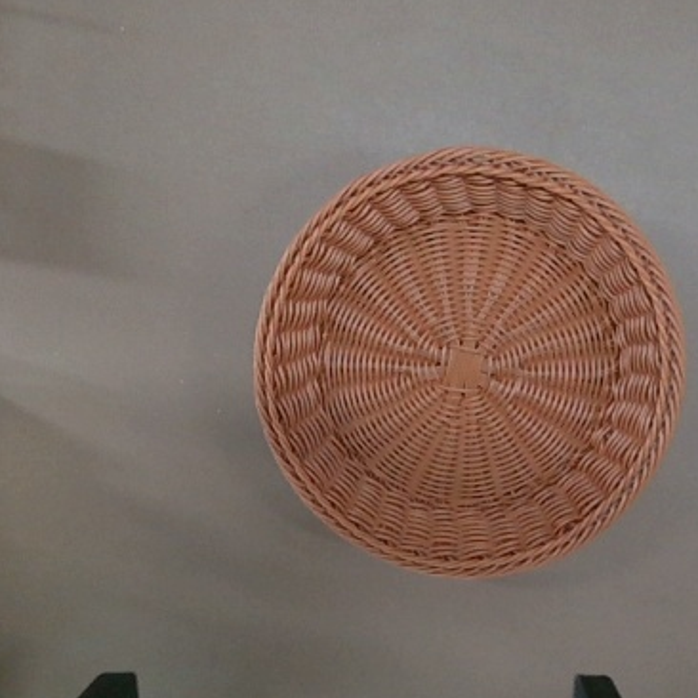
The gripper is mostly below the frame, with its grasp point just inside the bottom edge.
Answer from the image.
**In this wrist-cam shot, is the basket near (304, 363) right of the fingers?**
no

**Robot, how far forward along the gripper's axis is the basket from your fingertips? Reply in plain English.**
393 mm along the approach axis.

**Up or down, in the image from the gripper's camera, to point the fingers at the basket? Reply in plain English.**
Up, in the image.

